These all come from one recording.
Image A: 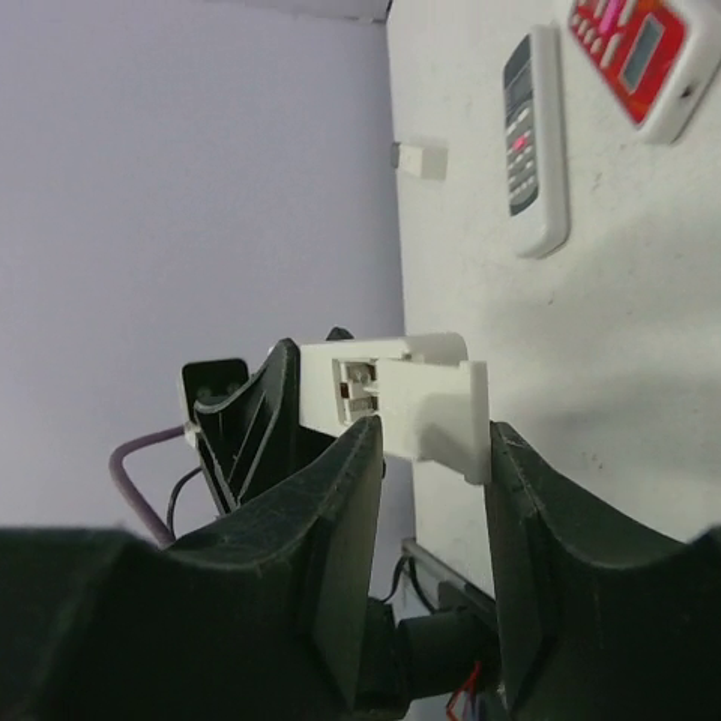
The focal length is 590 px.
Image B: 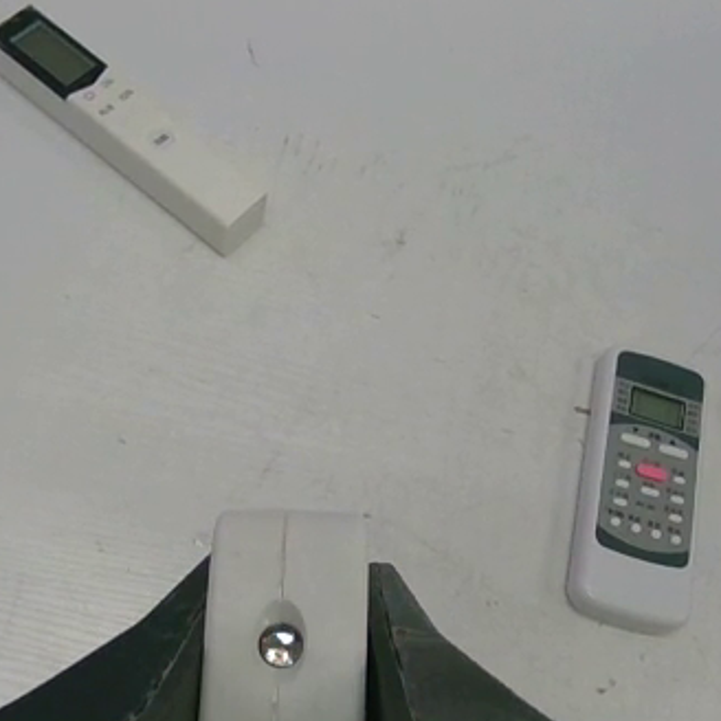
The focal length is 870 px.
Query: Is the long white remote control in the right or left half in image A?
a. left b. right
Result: b.
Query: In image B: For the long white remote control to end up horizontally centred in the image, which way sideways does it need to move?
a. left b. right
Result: b.
